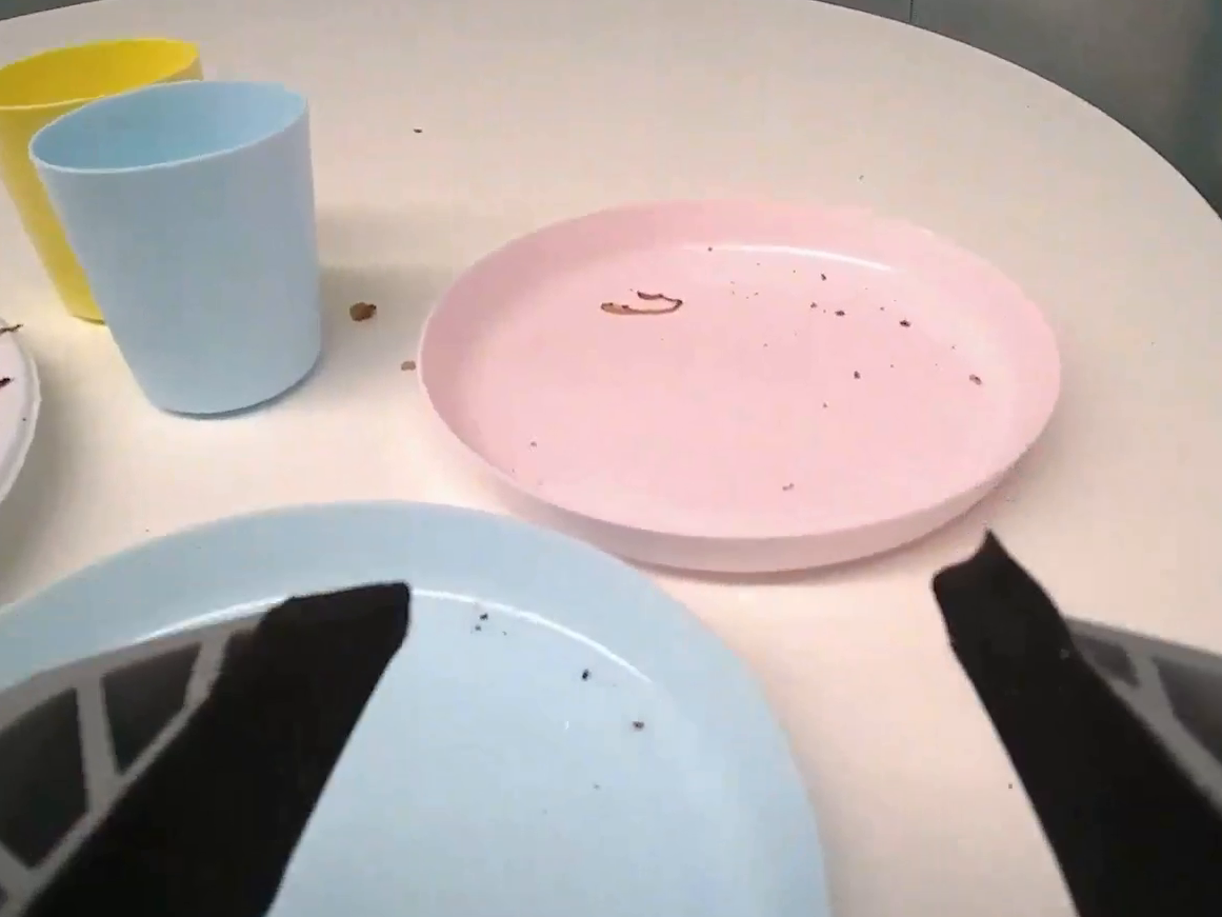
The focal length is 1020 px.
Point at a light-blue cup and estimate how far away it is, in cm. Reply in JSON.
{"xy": [178, 187], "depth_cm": 25.1}
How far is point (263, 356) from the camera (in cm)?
29.4
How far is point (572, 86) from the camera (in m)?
0.57
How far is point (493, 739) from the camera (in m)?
0.20
